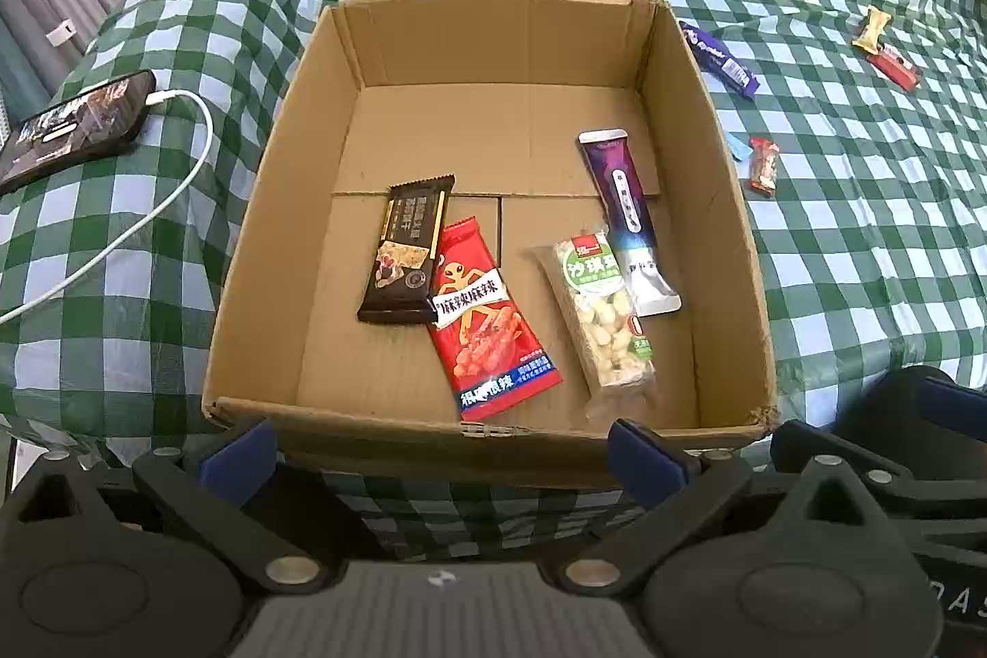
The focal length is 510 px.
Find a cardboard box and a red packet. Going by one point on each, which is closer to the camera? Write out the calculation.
Cardboard box: pixel (484, 88), depth ~ 44.0 cm
Red packet: pixel (495, 364), depth ~ 31.6 cm
Depths: 31.6 < 44.0
Closer: red packet
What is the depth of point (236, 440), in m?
0.112
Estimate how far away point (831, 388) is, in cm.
30.3
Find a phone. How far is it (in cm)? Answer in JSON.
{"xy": [103, 119], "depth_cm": 29.0}
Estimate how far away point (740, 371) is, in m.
0.235
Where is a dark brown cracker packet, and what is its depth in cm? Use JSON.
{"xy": [400, 280], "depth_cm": 33.5}
